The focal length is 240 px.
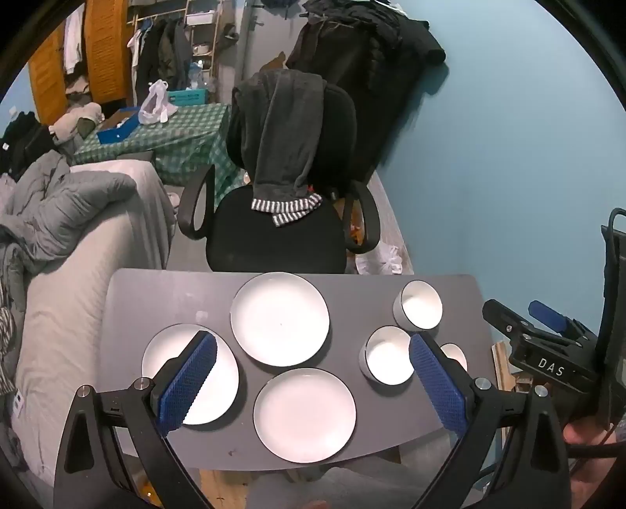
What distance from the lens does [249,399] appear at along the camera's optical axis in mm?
350

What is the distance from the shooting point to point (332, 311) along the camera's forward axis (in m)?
0.46

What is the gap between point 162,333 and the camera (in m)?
0.34

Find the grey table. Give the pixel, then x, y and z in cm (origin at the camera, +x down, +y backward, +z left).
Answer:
(164, 297), at (6.5, -39.4, 28.4)

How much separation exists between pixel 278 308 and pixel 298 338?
2.59 inches

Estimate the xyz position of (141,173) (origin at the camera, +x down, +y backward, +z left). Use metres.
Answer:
(-0.405, -0.815, 0.770)

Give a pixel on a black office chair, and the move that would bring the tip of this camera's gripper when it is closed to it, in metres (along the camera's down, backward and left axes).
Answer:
(281, 231), offset (-0.144, -0.670, 0.104)

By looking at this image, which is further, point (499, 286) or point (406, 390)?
point (499, 286)

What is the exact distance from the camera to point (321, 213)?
2.881ft

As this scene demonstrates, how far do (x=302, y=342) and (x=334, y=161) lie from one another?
63.8 cm

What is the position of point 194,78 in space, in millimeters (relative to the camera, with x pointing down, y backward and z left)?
(-1397, -1233, 892)

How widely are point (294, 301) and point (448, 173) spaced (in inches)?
27.20

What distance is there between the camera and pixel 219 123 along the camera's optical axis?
1.19 m

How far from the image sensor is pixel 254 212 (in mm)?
812

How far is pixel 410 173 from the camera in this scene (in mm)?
919

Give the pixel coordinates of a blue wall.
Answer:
(508,157)

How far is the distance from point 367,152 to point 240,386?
3.711 feet

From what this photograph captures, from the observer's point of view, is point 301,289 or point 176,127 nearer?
point 301,289

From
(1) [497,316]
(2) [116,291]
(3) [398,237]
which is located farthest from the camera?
(3) [398,237]

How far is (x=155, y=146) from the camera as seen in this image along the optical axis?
1069mm
